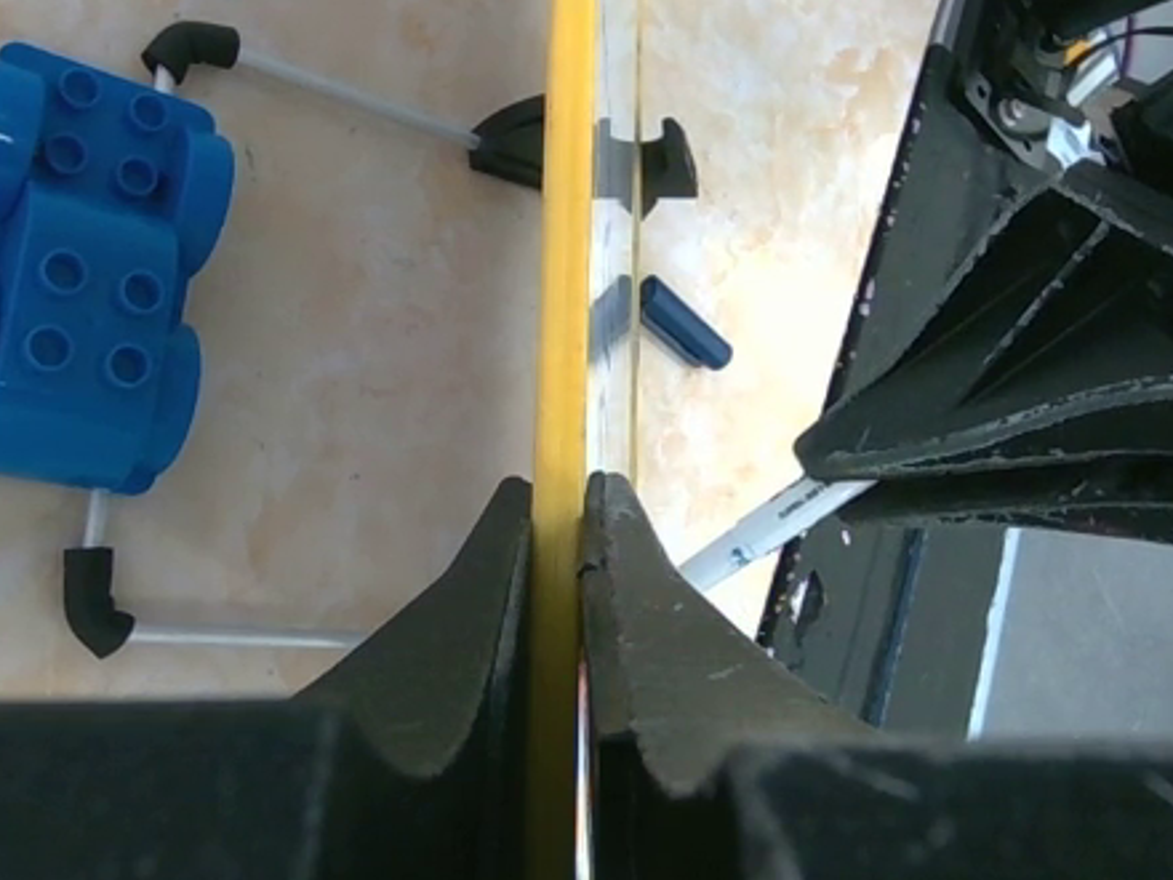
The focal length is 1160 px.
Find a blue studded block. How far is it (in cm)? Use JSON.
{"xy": [49, 396], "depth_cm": 23.0}
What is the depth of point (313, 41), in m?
0.324
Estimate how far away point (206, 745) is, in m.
0.041
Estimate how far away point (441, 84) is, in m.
0.350
